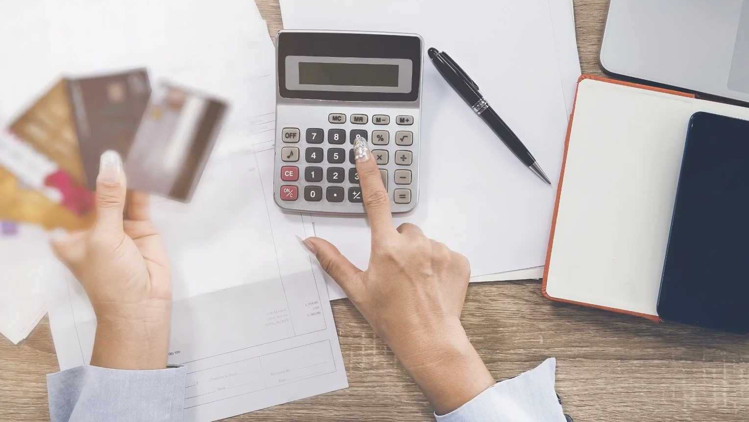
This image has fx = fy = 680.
Tell me how far into the scene the brown credit card at x=107, y=114 sits, measured from the camera. No need to be exact. Write numbers in words.
Four hundred ninety-one millimetres
Less than 400 millimetres between the lens and the black ballpoint pen?
No
Checking: how far is the notebook from my camera right now? No need to be exact. Write numbers in words.
Four hundred ninety-seven millimetres
Does the smartphone sit beyond the 300 millimetres mark from the camera?
Yes
Tell me how far into the scene the point at x=678, y=4 sits, measured from the camera. No need to be exact. Write numbers in words.
Four hundred ninety-two millimetres
what is distance of the light blue shirt cuff at x=116, y=396 to the camera
No need to be exact. Write numbers in words.
Four hundred seventy-three millimetres
Quick sanity check: the point at x=171, y=11 more than 200 millimetres out from the camera?
Yes
For this image, determine the depth of the point at x=185, y=261. No need to be exact. Write numbers in words.
Four hundred ninety-two millimetres
